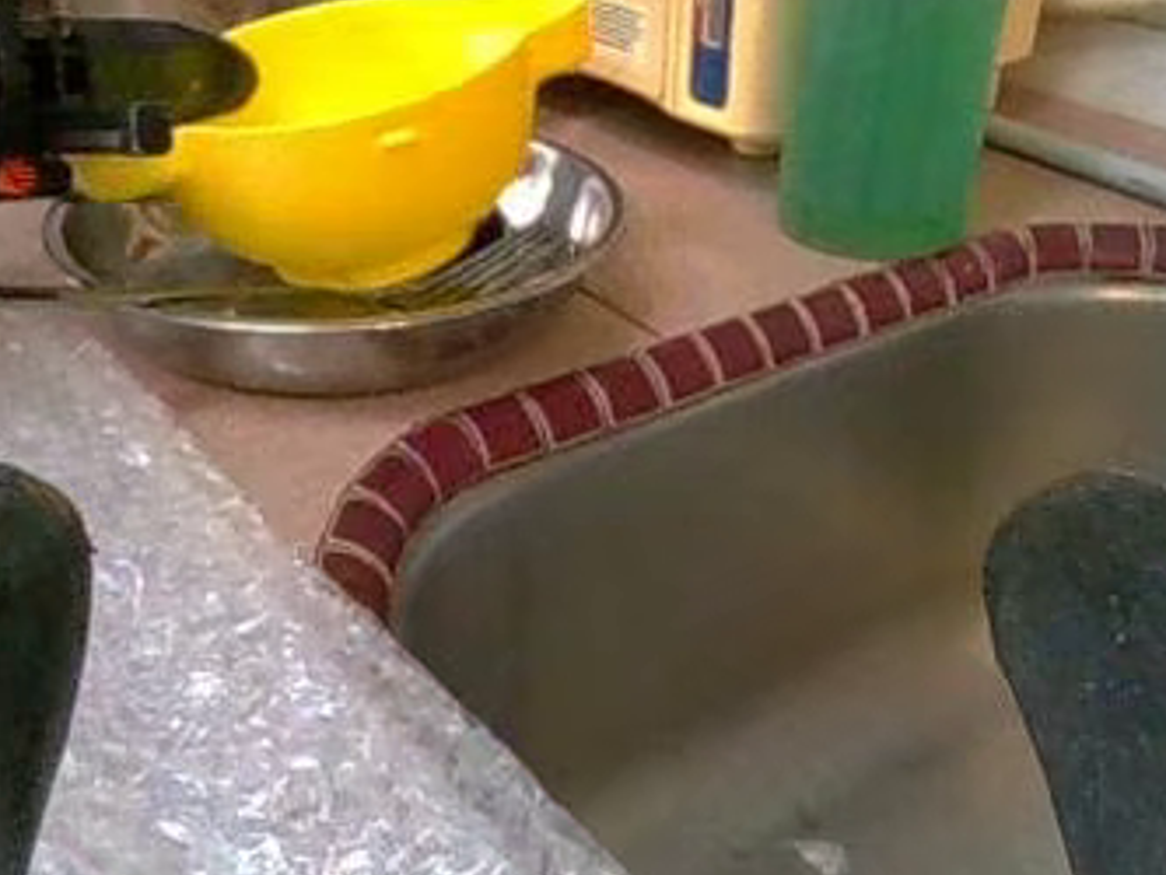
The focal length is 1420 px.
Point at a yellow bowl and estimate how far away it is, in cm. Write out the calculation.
Location: (379, 134)
Edges: (74, 172), (531, 126)
Apparent span = sqrt((531 - 74)**2 + (172 - 126)**2) = 459 px
Actual span ~ 11.6 cm
Distance = focal length * actual span / apparent span = 1420 * 11.6 / 459 = 35.9 cm
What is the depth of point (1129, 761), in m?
0.082
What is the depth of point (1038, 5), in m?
0.508
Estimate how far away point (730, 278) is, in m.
0.420
